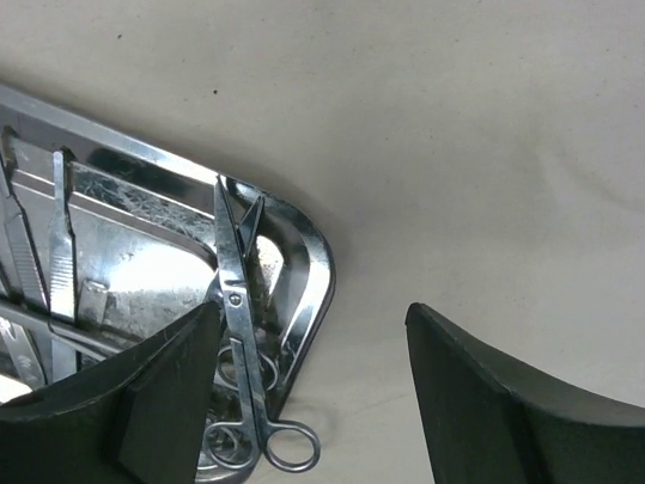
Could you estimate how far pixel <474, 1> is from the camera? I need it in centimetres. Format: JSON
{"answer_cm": 15.3}

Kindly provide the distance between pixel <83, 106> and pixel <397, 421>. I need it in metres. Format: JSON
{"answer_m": 0.186}

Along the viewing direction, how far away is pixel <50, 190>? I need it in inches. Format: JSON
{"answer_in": 7.3}

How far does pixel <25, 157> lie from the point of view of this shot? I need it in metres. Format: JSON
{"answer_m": 0.181}

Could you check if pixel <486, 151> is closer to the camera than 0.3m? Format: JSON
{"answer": true}

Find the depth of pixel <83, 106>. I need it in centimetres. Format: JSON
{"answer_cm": 17.5}

